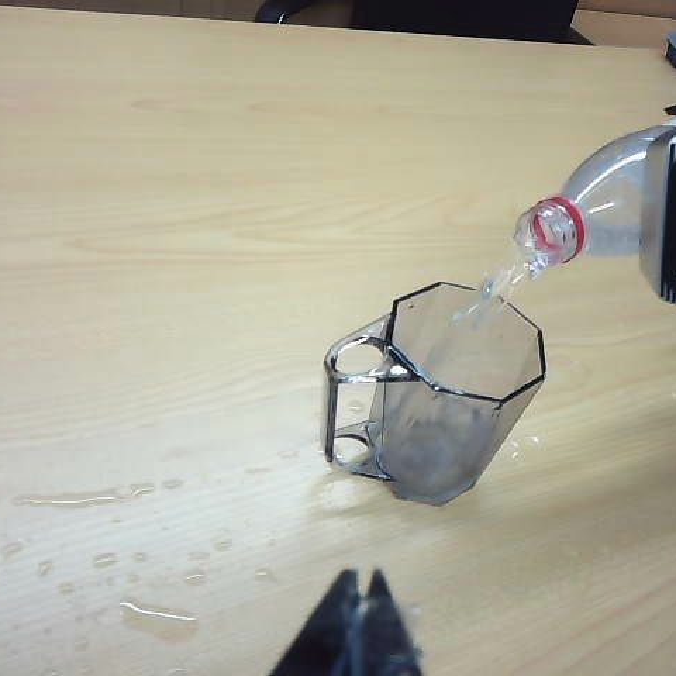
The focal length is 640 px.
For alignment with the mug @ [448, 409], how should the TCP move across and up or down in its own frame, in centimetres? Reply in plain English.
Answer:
Aligning the claw with the mug @ [448, 409] in the gripper frame takes 1.8 centimetres right and 9.0 centimetres down.
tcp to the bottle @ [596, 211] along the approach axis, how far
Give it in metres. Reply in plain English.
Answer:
The approach depth from the fingertips to the bottle @ [596, 211] is about 0.235 metres.
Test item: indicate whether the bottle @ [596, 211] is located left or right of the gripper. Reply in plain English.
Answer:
To center on the bottle @ [596, 211], the arm must translate right.
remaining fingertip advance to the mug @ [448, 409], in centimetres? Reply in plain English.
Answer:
In the gripper's forward direction, the gap from the tips to the mug @ [448, 409] measures 17.5 centimetres.
